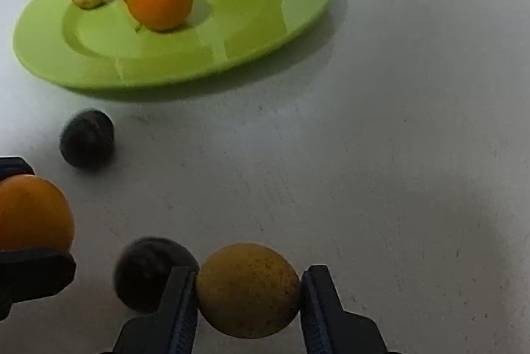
Prompt: What's the grasp width for the brown speckled fruit @ (248,290), in inches? Digits only.
Response: 1.0

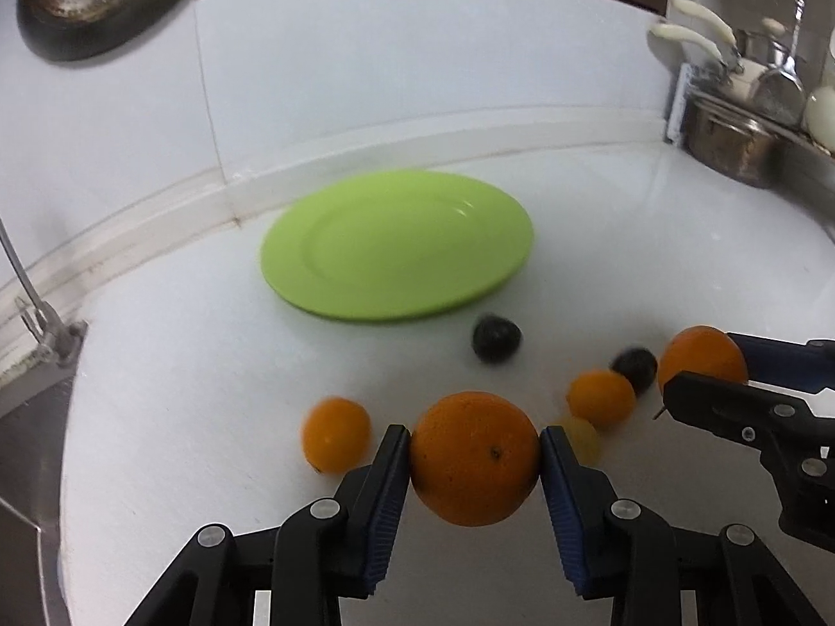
Prompt: What's the grasp width for the big orange @ (473,443), in inches? Digits only.
Response: 1.4

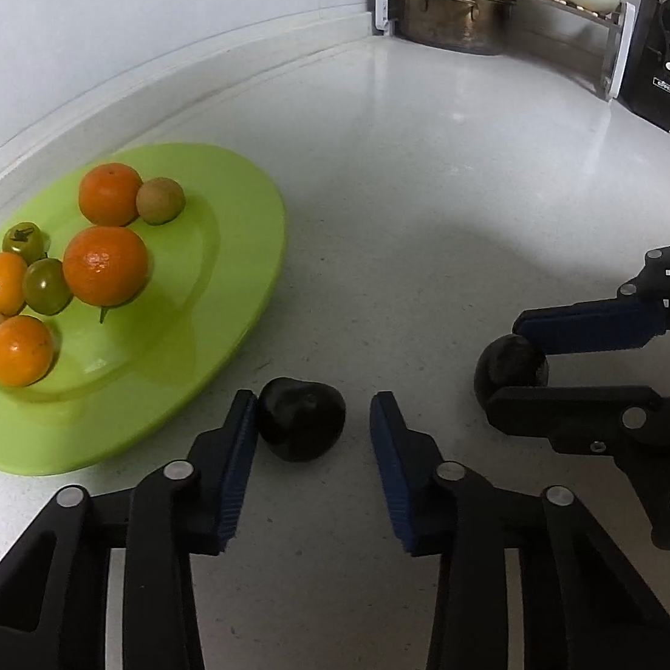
Prompt: What's the grasp width for the dark round fruit @ (299,416), in inches? Digits only.
Response: 1.0

